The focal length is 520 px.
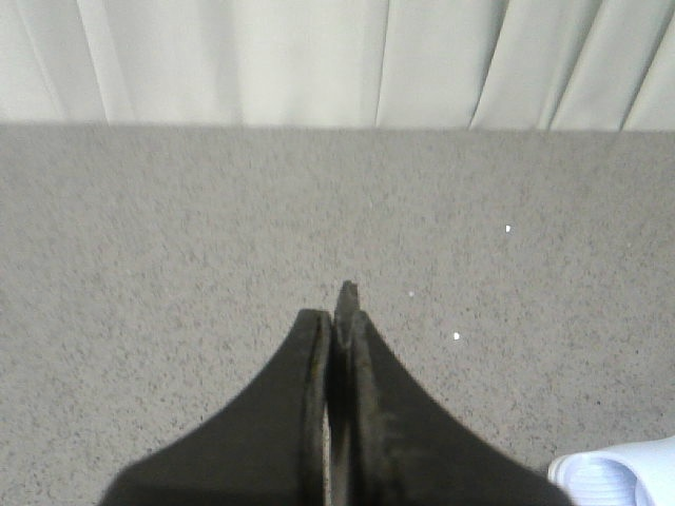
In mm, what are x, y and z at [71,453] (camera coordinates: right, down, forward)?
(-174, 146, 340)

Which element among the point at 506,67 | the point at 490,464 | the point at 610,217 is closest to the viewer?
the point at 490,464

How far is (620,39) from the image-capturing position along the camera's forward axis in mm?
568

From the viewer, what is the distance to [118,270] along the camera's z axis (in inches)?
17.87

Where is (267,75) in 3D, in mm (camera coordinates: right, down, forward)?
(-80, -173, 581)

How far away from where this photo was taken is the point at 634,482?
31.6 centimetres

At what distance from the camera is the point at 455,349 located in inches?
16.19

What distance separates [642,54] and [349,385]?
64.7cm

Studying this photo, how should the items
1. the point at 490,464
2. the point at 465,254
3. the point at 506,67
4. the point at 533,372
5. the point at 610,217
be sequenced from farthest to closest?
the point at 506,67 > the point at 610,217 > the point at 465,254 > the point at 533,372 > the point at 490,464

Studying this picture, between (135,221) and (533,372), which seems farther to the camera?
(135,221)

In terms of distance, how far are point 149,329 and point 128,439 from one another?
88 mm

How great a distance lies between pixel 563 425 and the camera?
1.209 feet

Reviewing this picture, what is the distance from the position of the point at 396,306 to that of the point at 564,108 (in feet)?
1.181

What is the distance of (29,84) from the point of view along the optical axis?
57.4cm

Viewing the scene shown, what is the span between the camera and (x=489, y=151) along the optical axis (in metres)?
0.608

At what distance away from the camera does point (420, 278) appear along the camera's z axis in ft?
1.516

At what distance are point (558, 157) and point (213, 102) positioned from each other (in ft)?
1.330

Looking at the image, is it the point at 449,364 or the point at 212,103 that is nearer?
the point at 449,364

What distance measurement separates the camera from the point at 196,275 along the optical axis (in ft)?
1.487

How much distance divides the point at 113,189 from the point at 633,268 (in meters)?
0.511

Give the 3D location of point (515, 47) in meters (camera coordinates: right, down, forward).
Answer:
(0.189, -0.194, 0.555)

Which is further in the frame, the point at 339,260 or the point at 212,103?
the point at 212,103
